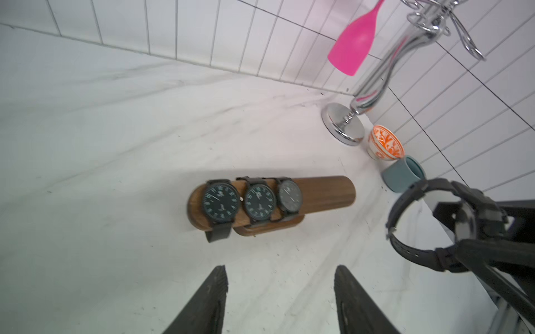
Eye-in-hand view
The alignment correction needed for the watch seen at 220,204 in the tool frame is 2.2 inches to the left and 1.1 inches down.
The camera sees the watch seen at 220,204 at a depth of 7.4 inches.
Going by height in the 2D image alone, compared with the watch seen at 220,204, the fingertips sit lower.
